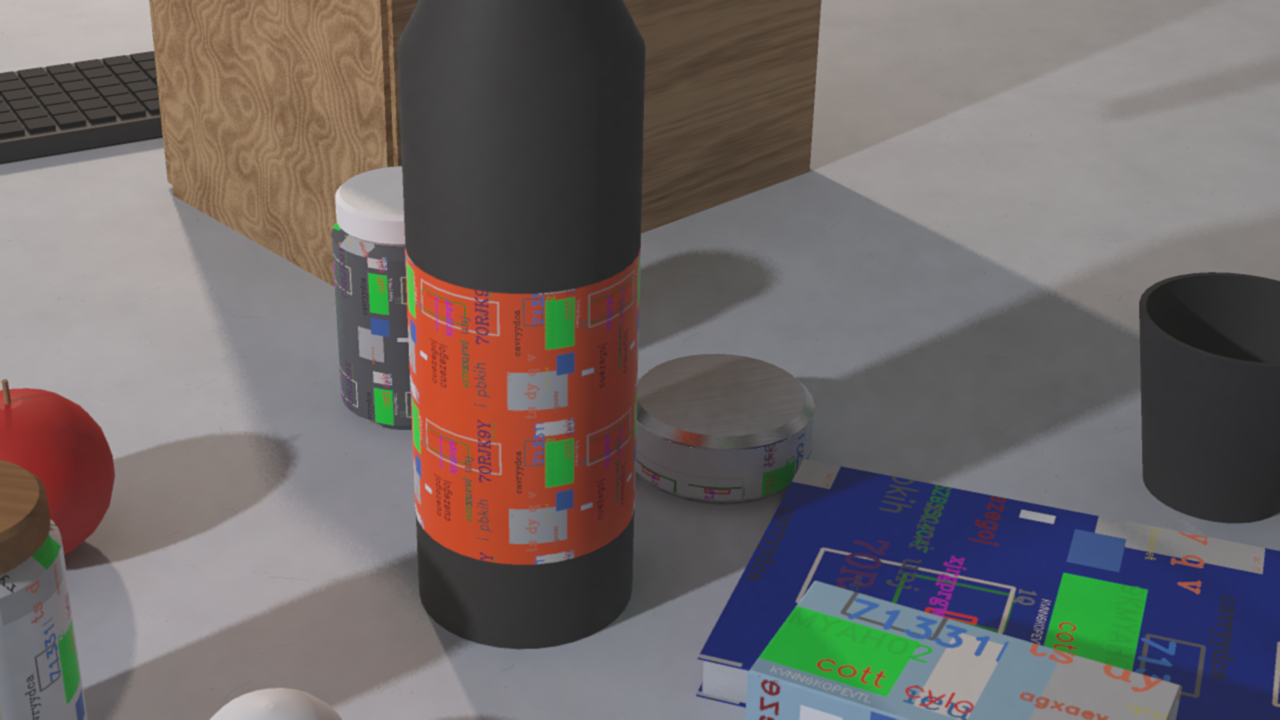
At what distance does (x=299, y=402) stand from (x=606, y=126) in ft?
1.040

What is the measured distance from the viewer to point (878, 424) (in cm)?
91.1

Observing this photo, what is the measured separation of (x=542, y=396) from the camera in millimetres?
696

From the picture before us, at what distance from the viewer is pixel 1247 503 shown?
834 mm

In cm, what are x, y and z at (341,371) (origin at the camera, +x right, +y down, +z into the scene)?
(-14.1, 0.5, 89.9)

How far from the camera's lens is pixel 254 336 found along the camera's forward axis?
97.8 centimetres

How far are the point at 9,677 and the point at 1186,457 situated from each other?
0.494 meters

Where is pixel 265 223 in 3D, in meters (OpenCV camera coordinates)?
(-0.209, -0.076, 1.065)

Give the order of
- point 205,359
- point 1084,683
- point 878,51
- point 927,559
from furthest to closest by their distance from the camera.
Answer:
point 878,51 > point 205,359 > point 927,559 > point 1084,683

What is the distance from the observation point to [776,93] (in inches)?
44.91

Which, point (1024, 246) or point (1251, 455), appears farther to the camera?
point (1024, 246)

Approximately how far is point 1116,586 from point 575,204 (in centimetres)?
27.6

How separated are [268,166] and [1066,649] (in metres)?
0.530

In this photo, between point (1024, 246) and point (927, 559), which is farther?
point (1024, 246)

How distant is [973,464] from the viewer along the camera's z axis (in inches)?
34.66

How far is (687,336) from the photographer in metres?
0.988

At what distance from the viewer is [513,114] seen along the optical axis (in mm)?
644
